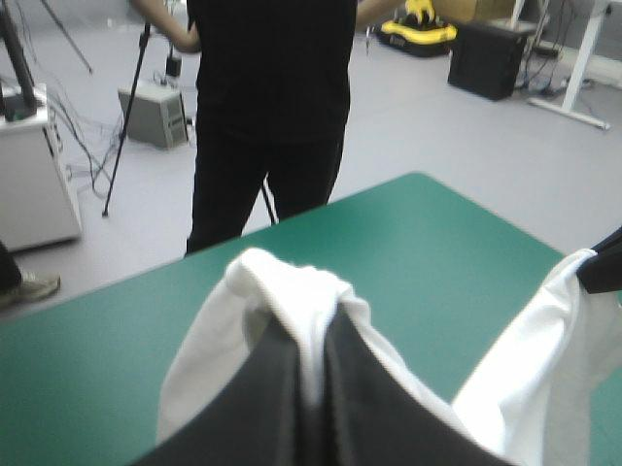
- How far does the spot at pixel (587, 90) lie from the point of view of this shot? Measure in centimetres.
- 371.2 centimetres
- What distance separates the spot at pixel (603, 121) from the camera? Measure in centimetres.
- 319.4 centimetres
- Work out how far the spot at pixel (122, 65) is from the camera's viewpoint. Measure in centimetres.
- 393.9 centimetres
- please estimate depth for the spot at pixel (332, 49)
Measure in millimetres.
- 1158 millimetres
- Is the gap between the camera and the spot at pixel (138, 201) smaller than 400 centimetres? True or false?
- True
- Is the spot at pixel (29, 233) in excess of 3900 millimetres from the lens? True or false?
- False
